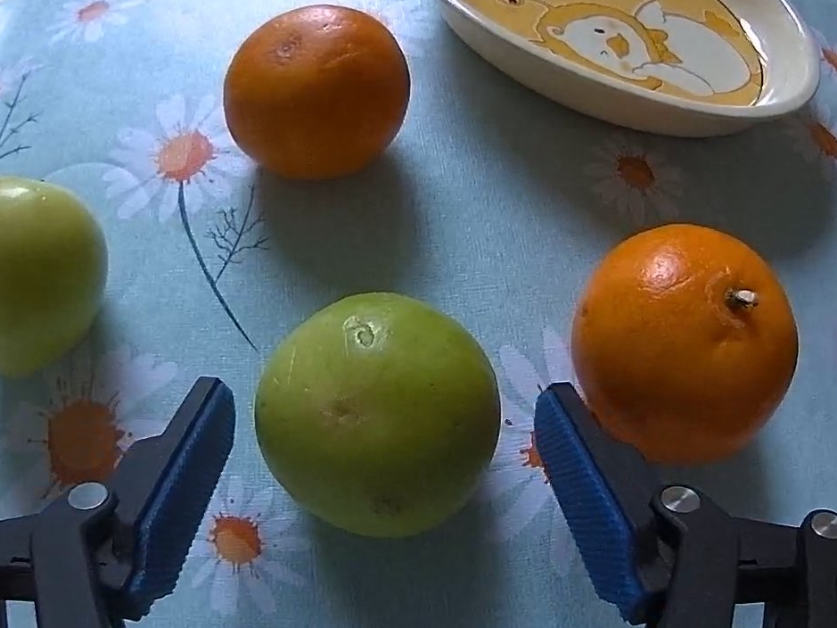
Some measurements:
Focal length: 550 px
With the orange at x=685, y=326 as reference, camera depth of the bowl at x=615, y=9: farther.
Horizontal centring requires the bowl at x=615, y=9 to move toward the left.
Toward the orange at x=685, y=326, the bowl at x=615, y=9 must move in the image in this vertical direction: down.
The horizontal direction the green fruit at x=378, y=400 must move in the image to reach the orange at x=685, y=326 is right.
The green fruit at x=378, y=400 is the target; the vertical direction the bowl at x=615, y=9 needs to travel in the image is down.
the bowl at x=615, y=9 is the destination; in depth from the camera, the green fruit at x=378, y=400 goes farther
